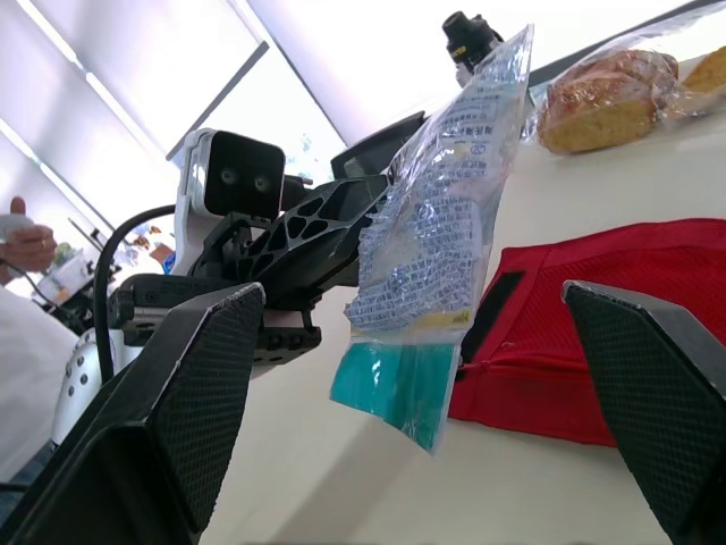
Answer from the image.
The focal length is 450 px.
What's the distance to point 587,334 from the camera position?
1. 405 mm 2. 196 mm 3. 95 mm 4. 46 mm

3

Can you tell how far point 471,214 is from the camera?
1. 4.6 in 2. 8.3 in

1

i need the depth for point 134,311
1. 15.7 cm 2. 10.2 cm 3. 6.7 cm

1

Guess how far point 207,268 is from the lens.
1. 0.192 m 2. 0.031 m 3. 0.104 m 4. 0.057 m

1

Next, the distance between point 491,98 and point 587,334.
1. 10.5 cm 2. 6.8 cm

2

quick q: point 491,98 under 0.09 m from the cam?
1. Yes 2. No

2

